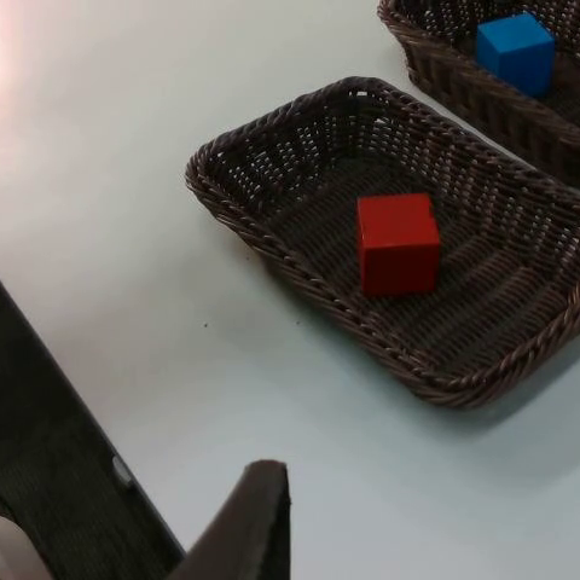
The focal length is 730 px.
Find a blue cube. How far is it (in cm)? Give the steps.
Pixel: (514, 47)
Edges: (476, 54), (554, 54)
Apparent size = 554 - 476 = 78 px
Real size ~ 6.5 cm
Distance = focal length * real size / apparent size = 730 * 6.5 / 78 = 60.8 cm
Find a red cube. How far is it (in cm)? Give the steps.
Pixel: (399, 241)
Edges: (395, 195), (403, 293)
Apparent size = sqrt((403 - 395)**2 + (293 - 195)**2) = 98 px
Real size ~ 6.8 cm
Distance = focal length * real size / apparent size = 730 * 6.8 / 98 = 50.7 cm
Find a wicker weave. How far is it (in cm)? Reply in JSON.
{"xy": [535, 260], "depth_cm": 52.5}
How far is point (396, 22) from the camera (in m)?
0.656
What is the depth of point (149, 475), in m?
0.441
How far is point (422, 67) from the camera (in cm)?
66.3
